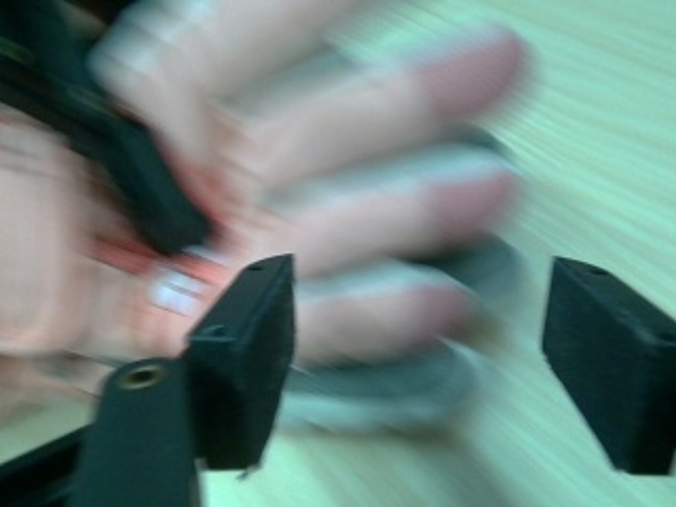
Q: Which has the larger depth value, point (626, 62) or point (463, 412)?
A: Point (626, 62).
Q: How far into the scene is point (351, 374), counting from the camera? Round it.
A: 14 centimetres.
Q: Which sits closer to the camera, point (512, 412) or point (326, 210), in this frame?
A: Point (326, 210).
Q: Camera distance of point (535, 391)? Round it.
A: 14 centimetres.
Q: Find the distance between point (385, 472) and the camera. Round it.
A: 14 centimetres.
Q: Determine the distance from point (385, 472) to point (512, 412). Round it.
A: 4 centimetres.
